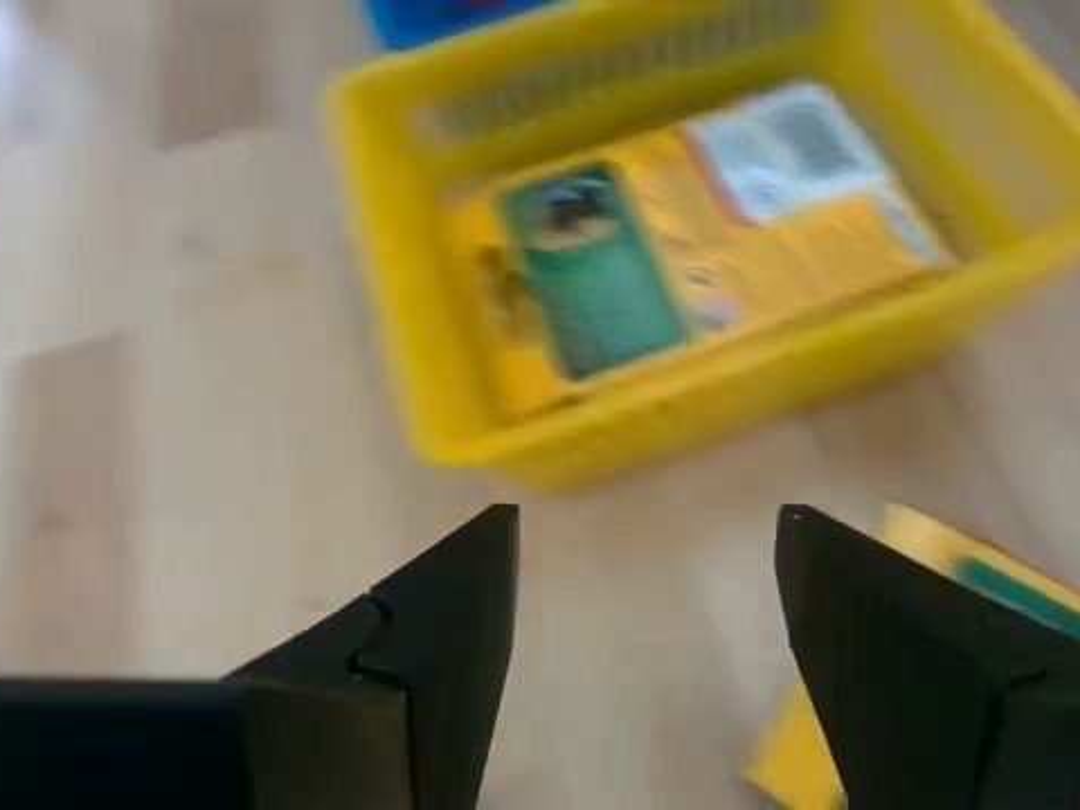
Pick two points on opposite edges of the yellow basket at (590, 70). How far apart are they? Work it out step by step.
Actual size ~ 15.5 cm
Edge pixels: (377, 302), (1071, 94)
Apparent size = sqrt((1071 - 377)**2 + (302 - 94)**2) = 724 px
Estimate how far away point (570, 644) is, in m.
0.17
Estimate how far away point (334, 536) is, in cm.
18.9
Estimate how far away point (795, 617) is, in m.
0.10
